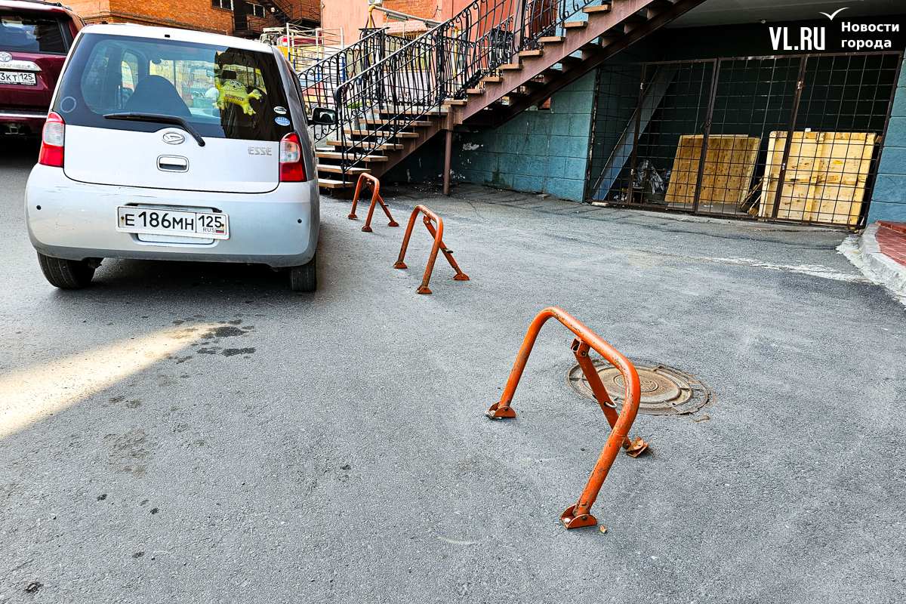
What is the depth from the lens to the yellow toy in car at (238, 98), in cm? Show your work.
Edge pixels: (215, 86), (261, 95)
Actual span across the view: about 31.3 cm
Span in the image = sqrt((261 - 215)^2 + (95 - 86)^2) = 47 px
Focal length: about 570 px
Depth = focal length * actual span / span in the image = 570 * 31.3 / 47 = 379.6 cm
